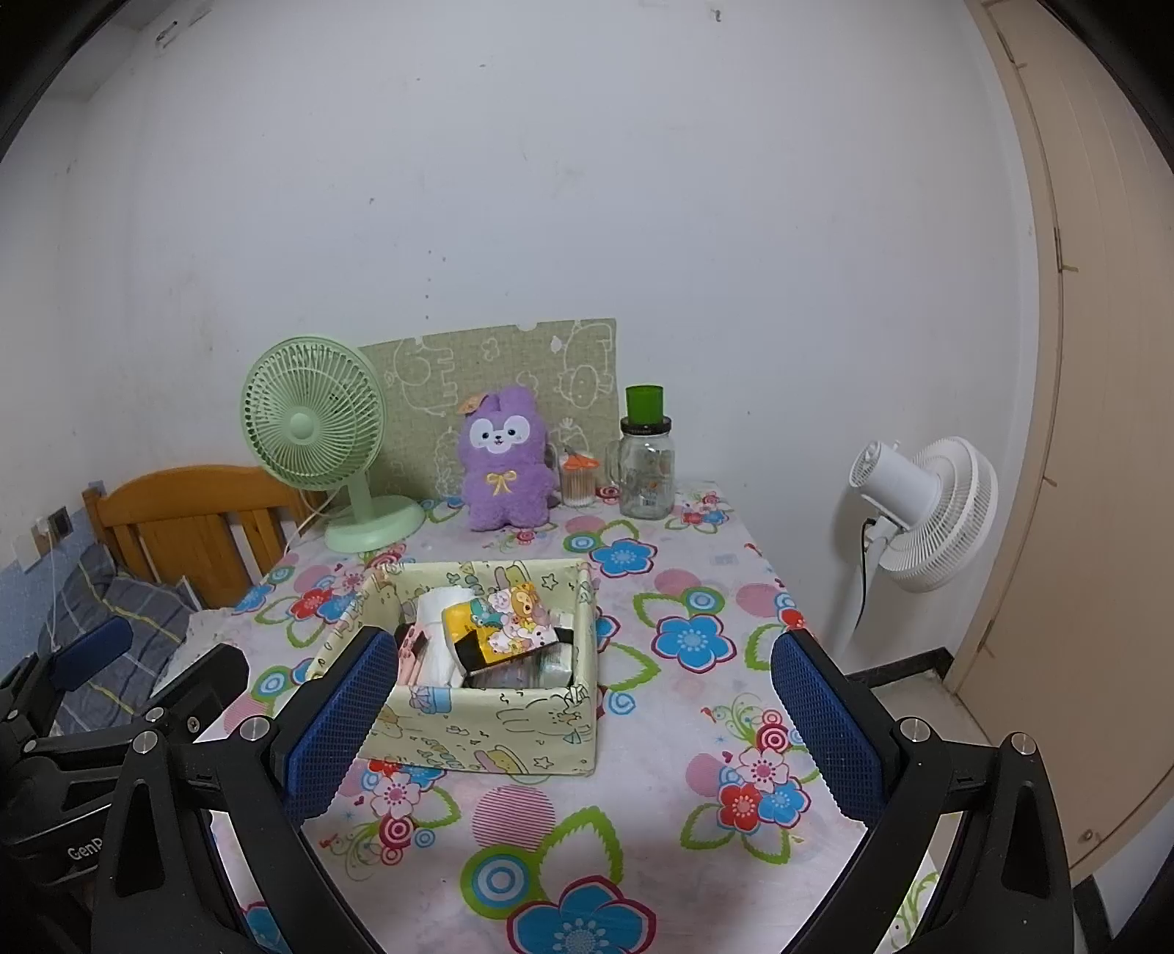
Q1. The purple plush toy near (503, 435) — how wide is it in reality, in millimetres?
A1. 122 millimetres, roughly.

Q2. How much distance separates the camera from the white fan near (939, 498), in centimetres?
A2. It's roughly 58.2 centimetres from the lens.

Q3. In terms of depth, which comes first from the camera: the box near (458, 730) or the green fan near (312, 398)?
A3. Going with the box.

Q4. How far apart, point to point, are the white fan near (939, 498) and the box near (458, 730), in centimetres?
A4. Approximately 76.2 centimetres.

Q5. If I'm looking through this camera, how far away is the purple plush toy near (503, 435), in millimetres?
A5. About 653 millimetres.

